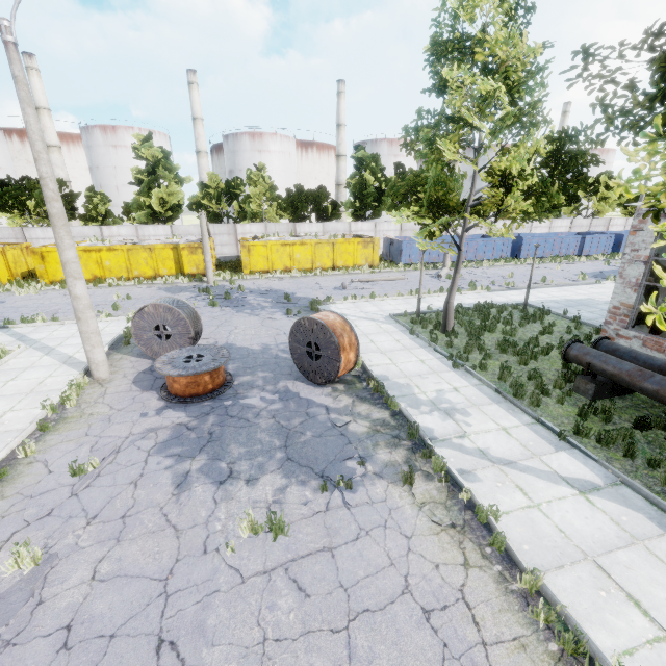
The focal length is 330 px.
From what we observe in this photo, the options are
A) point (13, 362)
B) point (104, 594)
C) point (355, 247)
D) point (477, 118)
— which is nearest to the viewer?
point (104, 594)

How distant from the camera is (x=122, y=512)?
5812 millimetres

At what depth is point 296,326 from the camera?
32.6 ft

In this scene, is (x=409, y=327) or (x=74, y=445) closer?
(x=74, y=445)

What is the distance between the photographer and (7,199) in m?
28.4

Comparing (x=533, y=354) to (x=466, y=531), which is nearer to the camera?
(x=466, y=531)

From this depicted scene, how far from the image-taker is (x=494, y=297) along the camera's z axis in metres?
19.8

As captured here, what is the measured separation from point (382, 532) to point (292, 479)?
77.2 inches

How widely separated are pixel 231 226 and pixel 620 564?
3358 centimetres

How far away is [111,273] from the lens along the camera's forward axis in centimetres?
2464

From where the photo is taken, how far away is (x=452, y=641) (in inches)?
159

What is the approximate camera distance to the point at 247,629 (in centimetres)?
418

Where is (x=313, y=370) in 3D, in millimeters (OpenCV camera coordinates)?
(-576, 1137, 9969)

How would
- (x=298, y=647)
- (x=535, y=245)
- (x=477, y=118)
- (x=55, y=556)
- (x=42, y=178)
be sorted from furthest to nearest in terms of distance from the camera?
(x=535, y=245) → (x=477, y=118) → (x=42, y=178) → (x=55, y=556) → (x=298, y=647)

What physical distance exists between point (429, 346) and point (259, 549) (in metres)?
9.47

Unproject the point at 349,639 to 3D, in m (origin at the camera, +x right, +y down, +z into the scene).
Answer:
(0.20, 3.75, 4.07)

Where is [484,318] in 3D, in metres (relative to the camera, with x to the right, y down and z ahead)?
(6.96, -0.65, 15.31)

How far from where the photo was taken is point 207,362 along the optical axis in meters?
9.46

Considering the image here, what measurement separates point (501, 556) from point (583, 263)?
116ft

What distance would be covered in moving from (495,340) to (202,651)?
1185 cm

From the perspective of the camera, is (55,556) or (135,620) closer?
(135,620)

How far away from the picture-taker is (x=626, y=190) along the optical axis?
377 cm

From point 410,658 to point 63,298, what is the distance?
24507mm
